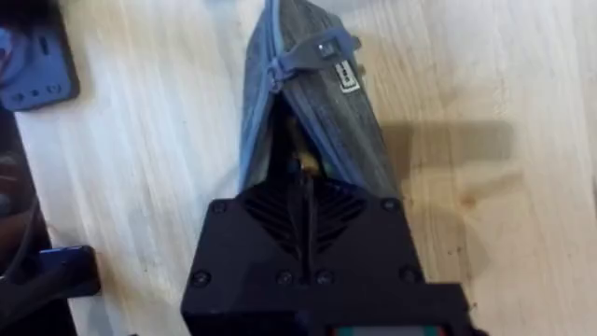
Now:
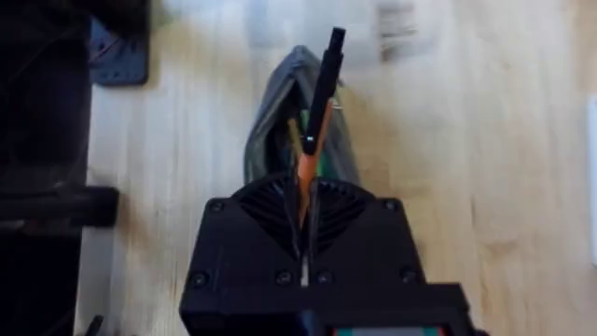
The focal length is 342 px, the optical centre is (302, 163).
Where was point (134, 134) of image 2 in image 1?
[87, 170]
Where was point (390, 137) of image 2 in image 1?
[448, 106]
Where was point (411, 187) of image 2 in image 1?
[491, 178]
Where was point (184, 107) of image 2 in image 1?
[138, 119]
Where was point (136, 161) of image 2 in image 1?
[101, 207]
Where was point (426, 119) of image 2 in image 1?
[505, 64]
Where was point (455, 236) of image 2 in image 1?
[568, 241]
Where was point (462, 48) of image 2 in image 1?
out of view
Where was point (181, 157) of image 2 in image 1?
[154, 190]
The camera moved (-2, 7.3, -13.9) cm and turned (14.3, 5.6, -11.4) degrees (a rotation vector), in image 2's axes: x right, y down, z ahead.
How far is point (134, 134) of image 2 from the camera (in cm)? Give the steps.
Match in image 1: (87, 170)
Lens distortion: small
Corrected for the turn = (87, 170) rotated by (-14.3, -5.6, 11.4) degrees = (26, 210)
Disparity in x = 26 - 134 = -108 px
Pixels from centre = 26 - 302 = -276 px
Depth = (focal length · move right - pixels from centre · move ahead) / disparity = (342 · (-2) - (-276) · (-13.9)) / (-108) = (-684 - 3836.4) / (-108) = -4520.4 / (-108) = 41.9 cm
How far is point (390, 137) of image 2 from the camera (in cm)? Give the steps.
Match in image 1: (448, 106)
Lens distortion: small
Corrected for the turn = (448, 106) rotated by (-14.3, -5.6, 11.4) degrees = (410, 218)
Disparity in y = 218 - 137 = 81 px
Pixels from centre = 218 - 163 = 55 px
Depth = (focal length · move down - pixels from centre · move ahead) / disparity = (342 · 7.3 - 55 · (-13.9)) / 81 = (2496.6 - (-764.5)) / 81 = 3261.1 / 81 = 40.3 cm
